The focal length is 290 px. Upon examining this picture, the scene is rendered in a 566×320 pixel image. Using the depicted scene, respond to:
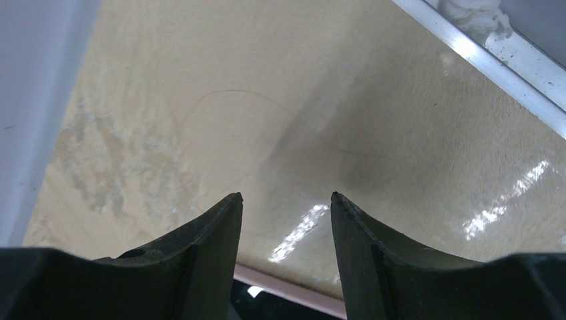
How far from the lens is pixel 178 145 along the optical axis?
0.19 metres

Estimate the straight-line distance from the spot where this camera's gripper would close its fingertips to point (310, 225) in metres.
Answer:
0.03

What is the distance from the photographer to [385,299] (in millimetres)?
69

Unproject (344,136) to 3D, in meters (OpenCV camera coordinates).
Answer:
(0.029, -0.014, 0.150)

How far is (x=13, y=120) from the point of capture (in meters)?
0.23

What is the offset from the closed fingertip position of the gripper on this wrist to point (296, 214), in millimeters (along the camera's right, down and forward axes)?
(6, 4, 24)

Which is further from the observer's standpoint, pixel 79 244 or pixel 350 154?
pixel 79 244

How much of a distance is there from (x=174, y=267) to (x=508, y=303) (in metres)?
0.06

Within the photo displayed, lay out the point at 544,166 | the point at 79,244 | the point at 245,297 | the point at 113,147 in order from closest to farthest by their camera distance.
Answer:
the point at 544,166 → the point at 245,297 → the point at 113,147 → the point at 79,244

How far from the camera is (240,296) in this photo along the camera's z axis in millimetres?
191

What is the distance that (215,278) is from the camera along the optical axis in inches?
3.87

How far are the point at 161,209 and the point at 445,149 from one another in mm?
188

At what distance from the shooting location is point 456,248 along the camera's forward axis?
14.4 centimetres

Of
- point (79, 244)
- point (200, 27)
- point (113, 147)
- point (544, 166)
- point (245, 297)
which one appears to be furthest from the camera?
point (79, 244)

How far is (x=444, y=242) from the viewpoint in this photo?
5.72 inches

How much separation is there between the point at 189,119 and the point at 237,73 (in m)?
0.04

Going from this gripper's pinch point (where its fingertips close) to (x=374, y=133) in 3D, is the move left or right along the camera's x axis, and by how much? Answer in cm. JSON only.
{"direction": "right", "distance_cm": 4.5}

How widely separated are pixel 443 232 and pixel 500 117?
60 millimetres

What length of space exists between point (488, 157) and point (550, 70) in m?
0.04

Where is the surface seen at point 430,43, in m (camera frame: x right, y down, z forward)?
(0.062, -0.053, 0.126)

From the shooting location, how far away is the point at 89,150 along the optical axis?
0.734 feet

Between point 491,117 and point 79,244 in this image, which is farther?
point 79,244

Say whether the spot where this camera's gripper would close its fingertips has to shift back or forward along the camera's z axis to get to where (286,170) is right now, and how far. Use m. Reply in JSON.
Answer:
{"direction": "forward", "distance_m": 0.019}

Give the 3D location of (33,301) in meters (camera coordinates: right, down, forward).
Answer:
(-0.029, 0.016, 0.033)

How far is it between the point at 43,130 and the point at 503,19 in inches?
12.80

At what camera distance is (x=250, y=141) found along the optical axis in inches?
6.71
